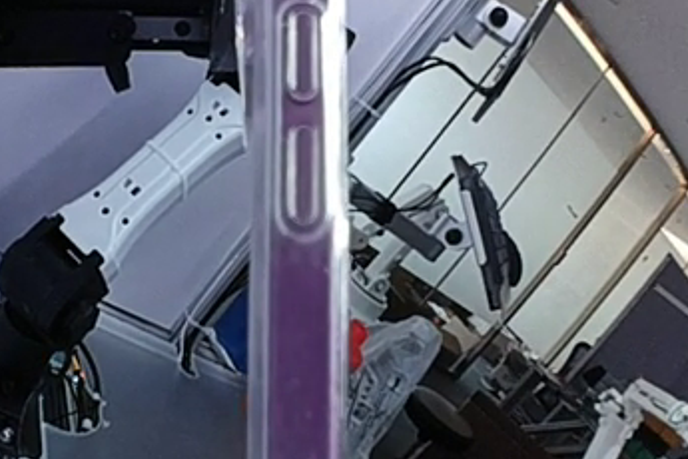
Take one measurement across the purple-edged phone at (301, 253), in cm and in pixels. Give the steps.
Real size ≈ 1.0 cm
Opposite edges: (251, 254), (347, 253)
Size in pixels = √((347 − 251)² + (254 − 253)²) = 96 px
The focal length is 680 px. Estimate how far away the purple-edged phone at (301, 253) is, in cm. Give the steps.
Depth = focal length × real size / size in pixels = 680 × 1.0 / 96 = 7.1 cm
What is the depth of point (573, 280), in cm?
526.3
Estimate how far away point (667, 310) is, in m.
3.349
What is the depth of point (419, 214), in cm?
87.6
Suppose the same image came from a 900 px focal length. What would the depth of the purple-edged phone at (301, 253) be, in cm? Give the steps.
Depth = focal length × real size / size in pixels = 900 × 1.0 / 96 = 9.4 cm
